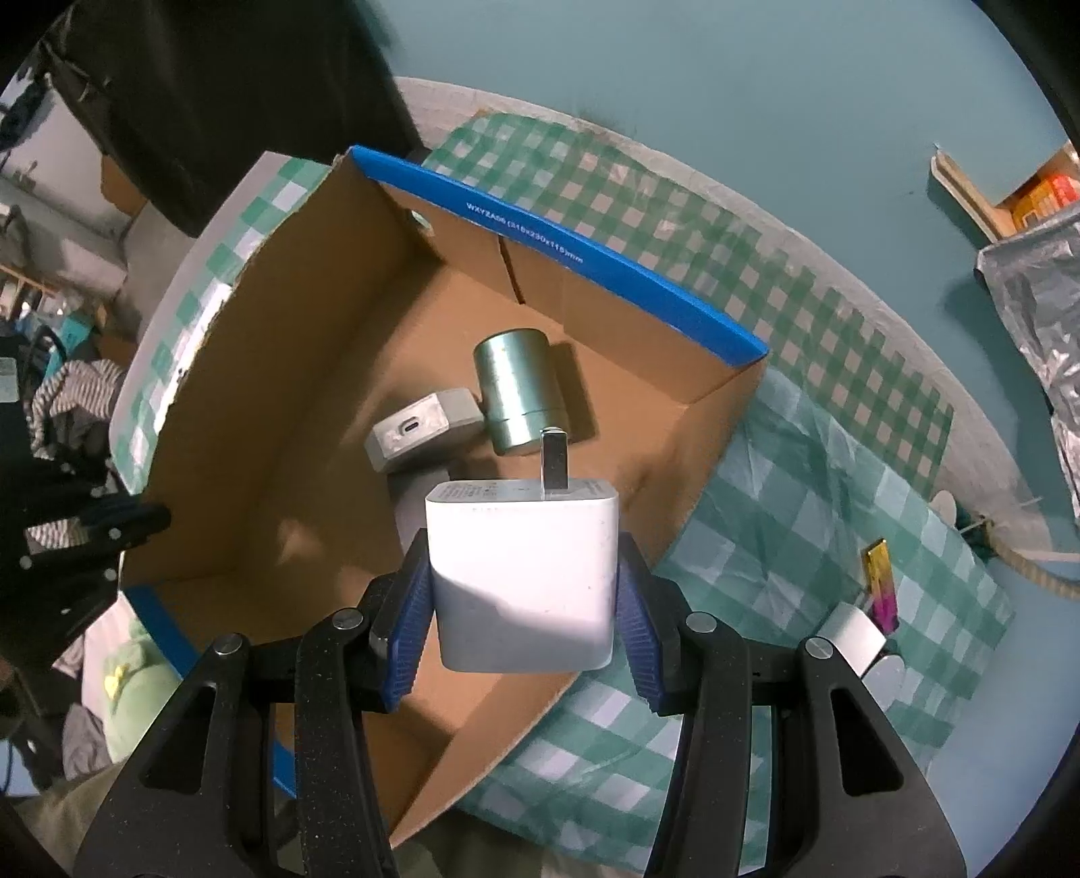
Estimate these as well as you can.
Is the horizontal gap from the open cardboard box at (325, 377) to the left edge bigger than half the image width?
no

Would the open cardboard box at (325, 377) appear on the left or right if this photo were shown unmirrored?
left

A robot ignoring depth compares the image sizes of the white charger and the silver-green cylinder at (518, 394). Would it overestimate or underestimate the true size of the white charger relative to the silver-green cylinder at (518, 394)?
overestimate

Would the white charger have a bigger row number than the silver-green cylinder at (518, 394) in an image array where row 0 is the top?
yes

